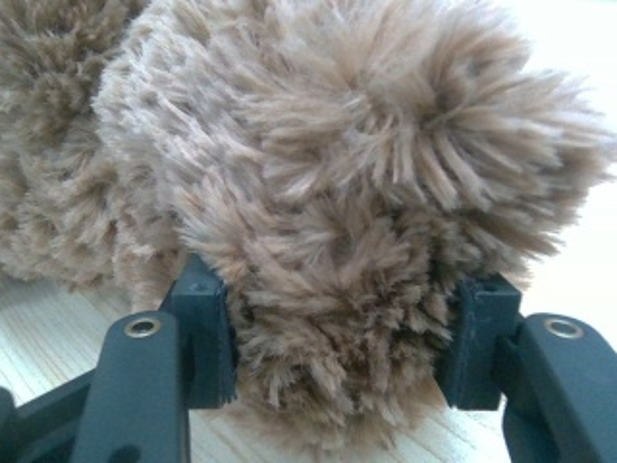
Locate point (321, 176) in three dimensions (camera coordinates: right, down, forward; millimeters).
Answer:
(2, -10, 74)

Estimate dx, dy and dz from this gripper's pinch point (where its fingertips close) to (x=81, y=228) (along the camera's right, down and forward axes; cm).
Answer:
(-7.5, -0.7, 1.5)

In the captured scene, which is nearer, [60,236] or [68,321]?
[60,236]

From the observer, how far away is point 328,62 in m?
0.075

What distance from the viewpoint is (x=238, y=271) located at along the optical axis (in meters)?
0.077

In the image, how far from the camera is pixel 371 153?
0.236 ft

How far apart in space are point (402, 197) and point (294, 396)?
0.044 meters

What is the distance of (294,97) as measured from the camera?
7.6cm

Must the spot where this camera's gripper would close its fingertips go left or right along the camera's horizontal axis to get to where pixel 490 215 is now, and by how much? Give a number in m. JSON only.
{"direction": "right", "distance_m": 0.028}

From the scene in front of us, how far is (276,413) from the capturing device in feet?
0.278

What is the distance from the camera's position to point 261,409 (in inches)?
3.35

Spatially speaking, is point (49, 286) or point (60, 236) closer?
point (60, 236)

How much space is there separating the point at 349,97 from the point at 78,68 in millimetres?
87

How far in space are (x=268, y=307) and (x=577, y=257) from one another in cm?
15.0

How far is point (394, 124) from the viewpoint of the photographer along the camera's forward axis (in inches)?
2.84

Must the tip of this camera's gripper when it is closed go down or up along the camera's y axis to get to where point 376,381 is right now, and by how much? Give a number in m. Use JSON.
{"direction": "down", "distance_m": 0.022}

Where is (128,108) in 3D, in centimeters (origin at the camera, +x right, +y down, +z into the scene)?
(-4.0, -2.7, 9.0)

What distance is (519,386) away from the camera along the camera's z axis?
0.234ft

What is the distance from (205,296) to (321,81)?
4.3 centimetres

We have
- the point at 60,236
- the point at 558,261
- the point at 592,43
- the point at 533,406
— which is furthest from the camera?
the point at 592,43

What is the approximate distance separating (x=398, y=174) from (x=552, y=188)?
0.086 feet

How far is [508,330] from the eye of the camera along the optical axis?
7.6 cm

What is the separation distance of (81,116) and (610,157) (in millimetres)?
133

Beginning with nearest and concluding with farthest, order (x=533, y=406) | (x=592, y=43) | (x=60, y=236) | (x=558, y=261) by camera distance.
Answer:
(x=533, y=406)
(x=60, y=236)
(x=558, y=261)
(x=592, y=43)

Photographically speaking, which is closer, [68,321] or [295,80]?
[295,80]

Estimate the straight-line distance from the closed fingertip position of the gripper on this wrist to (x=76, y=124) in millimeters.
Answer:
86

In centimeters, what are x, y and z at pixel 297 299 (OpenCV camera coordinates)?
(-0.2, 1.2, 7.6)
